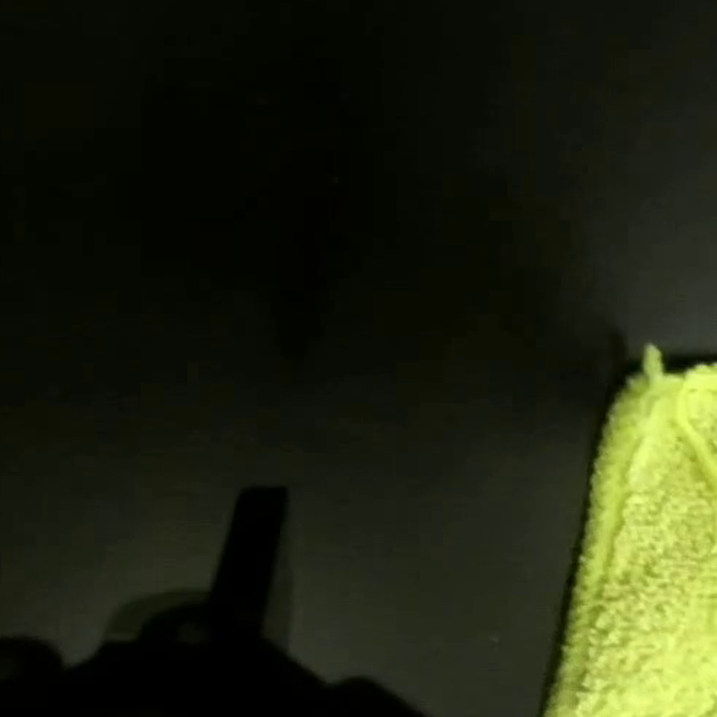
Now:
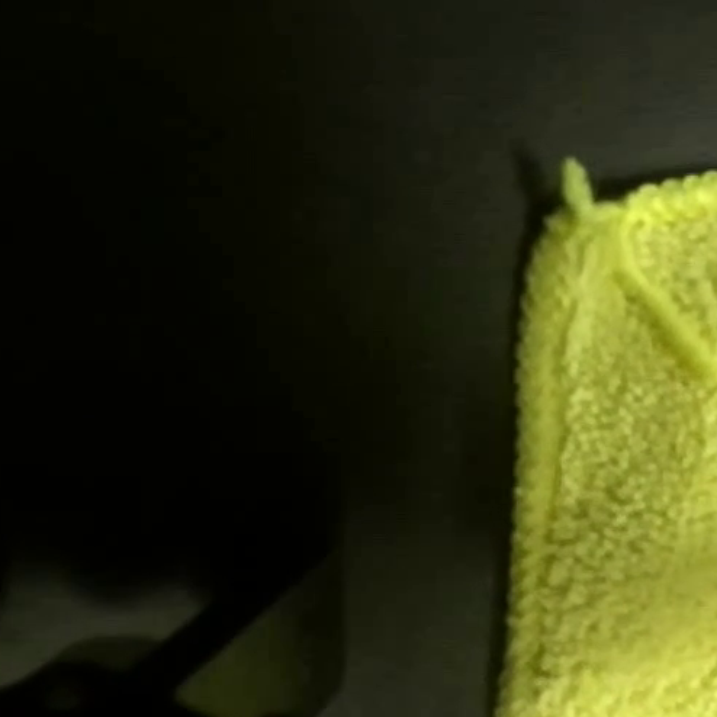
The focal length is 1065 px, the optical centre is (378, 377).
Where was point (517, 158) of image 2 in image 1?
[611, 338]
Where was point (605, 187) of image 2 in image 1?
[672, 364]
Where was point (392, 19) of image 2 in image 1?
[538, 240]
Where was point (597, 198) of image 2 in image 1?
[665, 371]
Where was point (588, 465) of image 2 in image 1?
[634, 547]
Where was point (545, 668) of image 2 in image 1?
[584, 685]
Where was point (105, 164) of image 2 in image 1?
[341, 313]
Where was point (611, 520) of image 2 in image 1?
[645, 587]
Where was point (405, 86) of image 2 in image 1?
[541, 283]
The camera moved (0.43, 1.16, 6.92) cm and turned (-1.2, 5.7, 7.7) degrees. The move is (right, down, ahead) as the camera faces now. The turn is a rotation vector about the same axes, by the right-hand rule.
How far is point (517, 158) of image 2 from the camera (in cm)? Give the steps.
Same point in image 1: (611, 338)
Lens distortion: small
Corrected for the turn = (611, 338) rotated by (1.2, -5.7, -7.7) degrees = (494, 293)
Parallax in y = 293 - 158 = 135 px
Pixels from centre = 293 - 377 = -84 px
Depth = (focal length * move down - pixels from centre * move ahead) / parallax = (1065 * 1.16 - (-84) * 6.92) / 135 = (1235.4 - (-581.28)) / 135 = 1816.68 / 135 = 13.5 cm
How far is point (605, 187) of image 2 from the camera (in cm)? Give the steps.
Same point in image 1: (672, 364)
Lens distortion: small
Corrected for the turn = (672, 364) rotated by (1.2, -5.7, -7.7) degrees = (555, 311)
Parallax in y = 311 - 187 = 124 px
Pixels from centre = 311 - 377 = -66 px
Depth = (focal length * move down - pixels from centre * move ahead) / parallax = (1065 * 1.16 - (-66) * 6.92) / 124 = (1235.4 - (-456.72)) / 124 = 1692.12 / 124 = 13.6 cm
